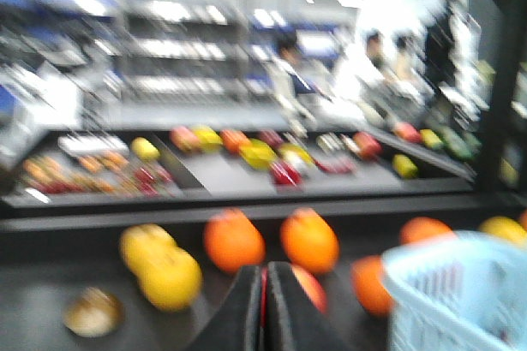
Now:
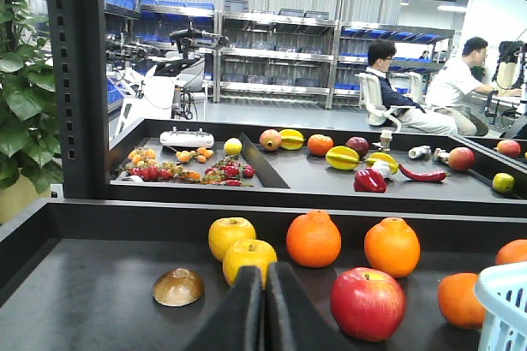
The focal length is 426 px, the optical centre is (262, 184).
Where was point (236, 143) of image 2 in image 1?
[149, 147]
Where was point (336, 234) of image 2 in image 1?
[256, 234]
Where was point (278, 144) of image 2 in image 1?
[194, 145]
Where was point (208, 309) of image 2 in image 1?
[128, 331]
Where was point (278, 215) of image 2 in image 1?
[195, 221]
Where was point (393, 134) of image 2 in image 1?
[306, 126]
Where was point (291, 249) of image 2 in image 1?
[213, 255]
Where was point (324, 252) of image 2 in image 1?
[246, 255]
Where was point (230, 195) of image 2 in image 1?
[145, 205]
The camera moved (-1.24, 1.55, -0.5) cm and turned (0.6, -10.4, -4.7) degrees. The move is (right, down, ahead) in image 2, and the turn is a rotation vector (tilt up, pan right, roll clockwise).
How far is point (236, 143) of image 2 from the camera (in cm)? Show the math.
In image 1: (149, 147)
Lens distortion: small
With the camera's turn undone = (149, 147) rotated by (-0.6, 10.4, 4.7) degrees = (232, 147)
Shift in x = 232 - 236 = -4 px, too small to triangulate
Depth by eye ≈ 139.2 cm
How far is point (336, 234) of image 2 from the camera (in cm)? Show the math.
In image 1: (256, 234)
Lens distortion: small
With the camera's turn undone = (256, 234) rotated by (-0.6, 10.4, 4.7) degrees = (330, 242)
Shift in y = 242 - 234 = 8 px, too small to triangulate
Depth by eye ≈ 72.7 cm
